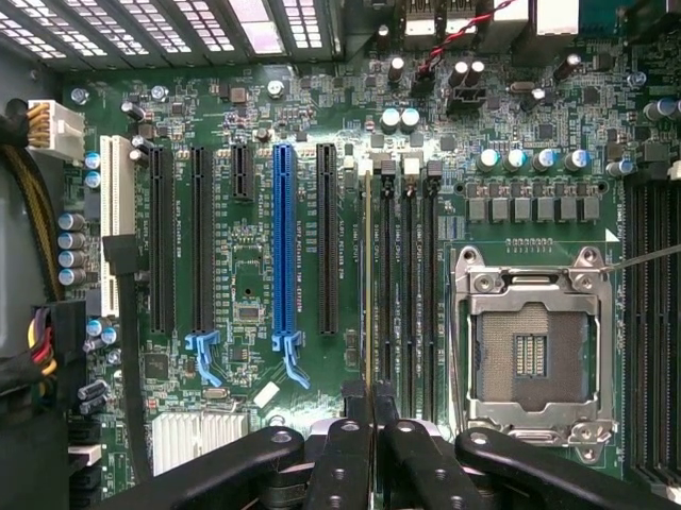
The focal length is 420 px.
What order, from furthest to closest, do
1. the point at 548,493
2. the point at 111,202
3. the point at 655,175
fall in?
the point at 111,202
the point at 655,175
the point at 548,493

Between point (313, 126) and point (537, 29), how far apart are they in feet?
0.342

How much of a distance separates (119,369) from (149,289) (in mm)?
46

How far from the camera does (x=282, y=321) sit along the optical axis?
198 millimetres

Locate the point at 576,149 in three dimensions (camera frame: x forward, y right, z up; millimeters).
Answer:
(196, 112, 53)

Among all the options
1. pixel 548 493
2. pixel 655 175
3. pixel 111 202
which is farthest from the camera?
pixel 111 202

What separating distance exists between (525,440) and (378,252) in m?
0.112

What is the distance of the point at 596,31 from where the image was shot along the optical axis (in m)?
0.194

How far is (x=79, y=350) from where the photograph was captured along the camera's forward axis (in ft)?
0.661

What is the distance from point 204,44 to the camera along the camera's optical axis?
187mm

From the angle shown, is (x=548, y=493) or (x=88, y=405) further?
(x=88, y=405)

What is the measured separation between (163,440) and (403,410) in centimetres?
11.6

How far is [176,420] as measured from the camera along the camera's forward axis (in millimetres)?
201

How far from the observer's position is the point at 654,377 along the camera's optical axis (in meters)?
0.192

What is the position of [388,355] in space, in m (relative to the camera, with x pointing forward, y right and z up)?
(0.200, 0.024, -0.045)

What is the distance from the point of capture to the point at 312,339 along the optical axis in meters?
0.204

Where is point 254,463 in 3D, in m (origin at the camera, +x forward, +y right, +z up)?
(0.092, -0.019, -0.045)

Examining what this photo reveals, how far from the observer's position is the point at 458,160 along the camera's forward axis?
19.9 centimetres

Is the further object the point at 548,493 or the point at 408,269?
the point at 408,269

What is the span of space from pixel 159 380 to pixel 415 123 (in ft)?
0.582

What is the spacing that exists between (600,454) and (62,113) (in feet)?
0.984

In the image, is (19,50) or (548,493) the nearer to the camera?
(548,493)

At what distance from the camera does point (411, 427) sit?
115mm
